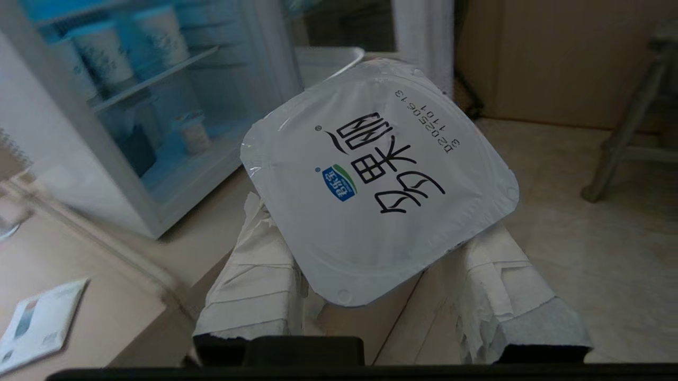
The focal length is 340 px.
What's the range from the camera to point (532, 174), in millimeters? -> 1665 millimeters
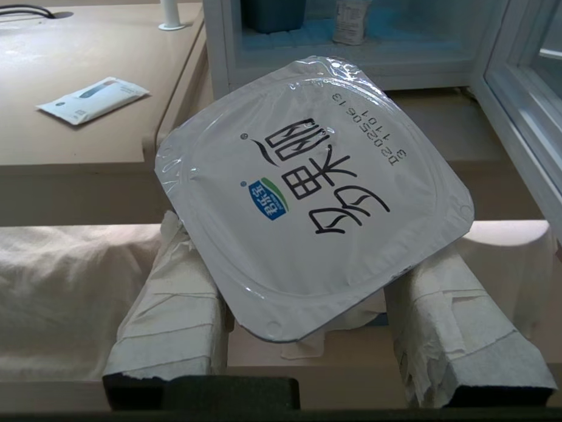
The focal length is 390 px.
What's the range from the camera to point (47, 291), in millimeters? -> 733 millimeters
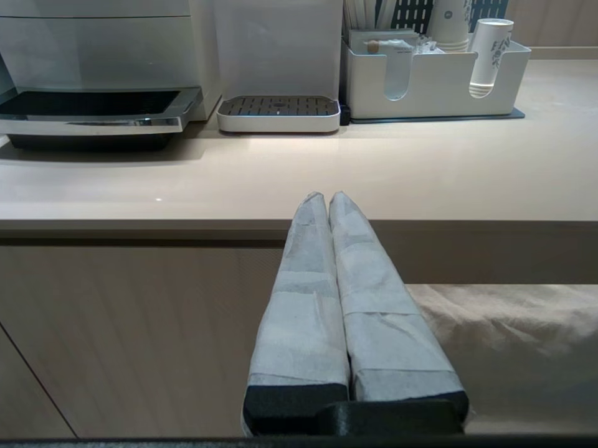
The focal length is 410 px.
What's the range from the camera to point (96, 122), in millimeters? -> 520 millimeters
